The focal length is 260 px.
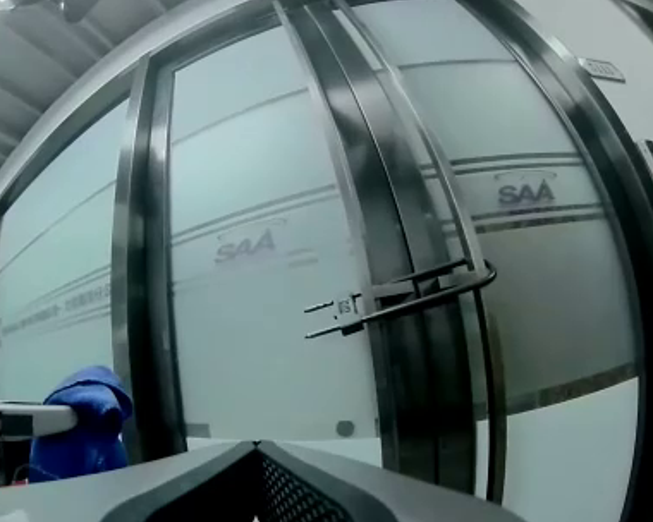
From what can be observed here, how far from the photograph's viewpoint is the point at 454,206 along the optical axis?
544 mm

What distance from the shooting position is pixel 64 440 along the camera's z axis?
0.12 metres

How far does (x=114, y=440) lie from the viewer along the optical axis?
0.507 ft

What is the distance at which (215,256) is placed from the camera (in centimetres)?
67.7

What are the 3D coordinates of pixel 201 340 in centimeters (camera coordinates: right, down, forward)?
(-32.9, 20.6, 61.2)

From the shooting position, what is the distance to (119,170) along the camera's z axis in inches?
30.98

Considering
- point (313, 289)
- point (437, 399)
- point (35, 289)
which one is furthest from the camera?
point (35, 289)

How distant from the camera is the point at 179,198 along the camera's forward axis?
0.76m

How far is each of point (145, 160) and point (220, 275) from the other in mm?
628

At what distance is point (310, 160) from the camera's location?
71.7 cm

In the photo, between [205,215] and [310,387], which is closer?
[310,387]

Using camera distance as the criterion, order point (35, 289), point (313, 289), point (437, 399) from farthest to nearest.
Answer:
1. point (35, 289)
2. point (313, 289)
3. point (437, 399)

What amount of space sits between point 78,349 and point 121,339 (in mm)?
321

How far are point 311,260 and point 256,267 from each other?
5.60 inches

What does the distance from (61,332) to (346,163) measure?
120.3cm

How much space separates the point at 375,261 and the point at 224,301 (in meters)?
0.39

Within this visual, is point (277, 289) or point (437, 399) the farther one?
point (277, 289)

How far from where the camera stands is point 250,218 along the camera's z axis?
69.3cm

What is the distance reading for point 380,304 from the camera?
0.52 metres

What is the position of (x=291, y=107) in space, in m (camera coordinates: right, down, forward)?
(-0.091, -0.486, 0.792)

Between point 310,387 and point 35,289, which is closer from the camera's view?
point 310,387

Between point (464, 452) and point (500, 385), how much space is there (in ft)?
0.51

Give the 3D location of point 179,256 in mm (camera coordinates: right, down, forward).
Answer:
(-430, -28, 697)
